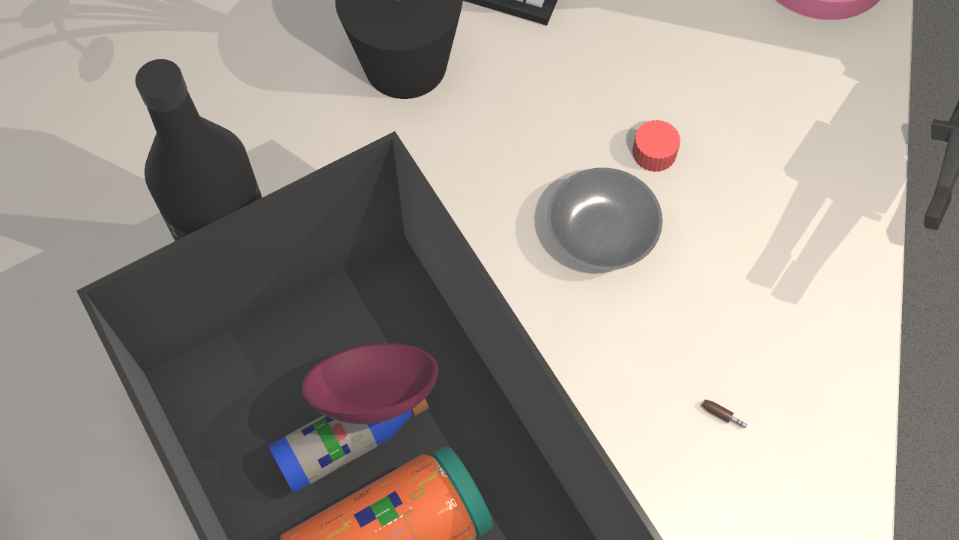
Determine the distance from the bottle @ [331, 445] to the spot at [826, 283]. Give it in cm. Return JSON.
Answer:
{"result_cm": 44.9}
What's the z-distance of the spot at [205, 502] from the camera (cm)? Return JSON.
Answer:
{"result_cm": 92.9}
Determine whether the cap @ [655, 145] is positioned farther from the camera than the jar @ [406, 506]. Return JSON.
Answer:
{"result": true}
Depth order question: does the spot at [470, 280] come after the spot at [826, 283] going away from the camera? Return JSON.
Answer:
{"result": false}
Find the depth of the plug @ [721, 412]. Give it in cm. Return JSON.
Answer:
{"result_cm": 99.0}
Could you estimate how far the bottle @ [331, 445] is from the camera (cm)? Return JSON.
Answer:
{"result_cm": 94.2}
